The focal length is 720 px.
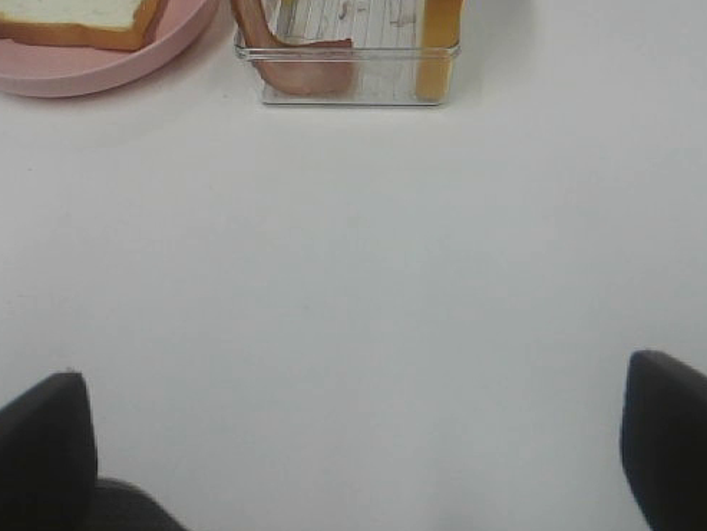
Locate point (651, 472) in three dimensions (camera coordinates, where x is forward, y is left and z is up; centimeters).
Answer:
(11.4, -4.6, -3.2)

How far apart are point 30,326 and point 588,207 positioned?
302 mm

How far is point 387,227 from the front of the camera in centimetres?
39.3

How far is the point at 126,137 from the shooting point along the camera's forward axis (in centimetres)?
44.1

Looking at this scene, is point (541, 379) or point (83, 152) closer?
point (541, 379)

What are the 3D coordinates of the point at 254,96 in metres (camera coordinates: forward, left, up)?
(0.452, 0.063, 0.108)

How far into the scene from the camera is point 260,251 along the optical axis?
0.390 meters

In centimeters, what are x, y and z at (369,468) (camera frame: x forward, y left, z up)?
(32.8, -0.7, -9.0)

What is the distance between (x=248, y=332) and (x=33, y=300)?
0.119 metres

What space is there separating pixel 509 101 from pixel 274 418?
0.777 feet

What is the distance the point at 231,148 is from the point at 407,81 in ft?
0.372

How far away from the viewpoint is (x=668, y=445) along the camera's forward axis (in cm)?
10.8

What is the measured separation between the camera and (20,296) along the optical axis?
385 millimetres

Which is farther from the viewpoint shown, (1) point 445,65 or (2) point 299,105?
(2) point 299,105

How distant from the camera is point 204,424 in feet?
1.124

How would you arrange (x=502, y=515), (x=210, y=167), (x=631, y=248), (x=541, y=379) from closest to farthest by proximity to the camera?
(x=502, y=515) → (x=541, y=379) → (x=631, y=248) → (x=210, y=167)

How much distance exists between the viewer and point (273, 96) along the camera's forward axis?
445 millimetres

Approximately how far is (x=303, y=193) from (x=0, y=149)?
7.62 inches

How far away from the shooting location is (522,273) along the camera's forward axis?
0.373m

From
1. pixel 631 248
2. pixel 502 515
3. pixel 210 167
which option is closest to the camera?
pixel 502 515

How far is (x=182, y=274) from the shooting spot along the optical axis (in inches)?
15.19

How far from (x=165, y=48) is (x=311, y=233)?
0.164 m

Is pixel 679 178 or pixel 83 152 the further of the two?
pixel 83 152
